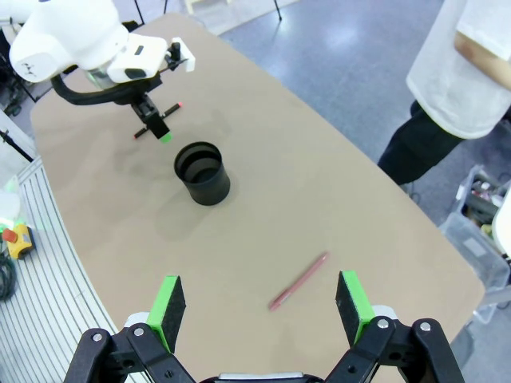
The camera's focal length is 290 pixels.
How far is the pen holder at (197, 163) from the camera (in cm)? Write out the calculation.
True size ≈ 11.7 cm
Edge pixels: (186, 146), (222, 198)
Size in the image = sqrt((222 - 186)^2 + (198 - 146)^2) = 63 px
Distance = focal length * true size / size in the image = 290 * 11.7 / 63 = 53.9 cm
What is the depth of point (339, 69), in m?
1.885
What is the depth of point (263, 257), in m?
0.506
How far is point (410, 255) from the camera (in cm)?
48.5
